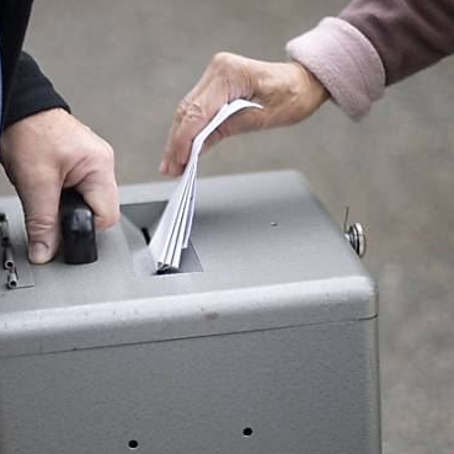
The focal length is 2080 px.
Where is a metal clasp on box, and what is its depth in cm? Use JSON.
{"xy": [7, 256], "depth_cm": 163.3}
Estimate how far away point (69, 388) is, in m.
1.551
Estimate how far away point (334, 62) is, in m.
1.818
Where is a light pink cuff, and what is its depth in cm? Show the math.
Position in the image: (342, 64)
Opposite edges: (310, 31), (375, 100)
Apparent span = sqrt((375 - 310)**2 + (100 - 31)**2) = 95 px
Physical span ~ 8.4 cm
Depth = focal length * physical span / apparent span = 2080 * 8.4 / 95 = 183.9 cm
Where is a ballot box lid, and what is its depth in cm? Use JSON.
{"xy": [207, 292], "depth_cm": 155.7}
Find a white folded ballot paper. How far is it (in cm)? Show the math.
Position in the image: (185, 198)
Opposite edges: (155, 272), (234, 100)
Apparent span = sqrt((234 - 155)**2 + (272 - 100)**2) = 189 px
Physical span ~ 14.9 cm
Depth = focal length * physical span / apparent span = 2080 * 14.9 / 189 = 164.0 cm
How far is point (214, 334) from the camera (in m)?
1.550
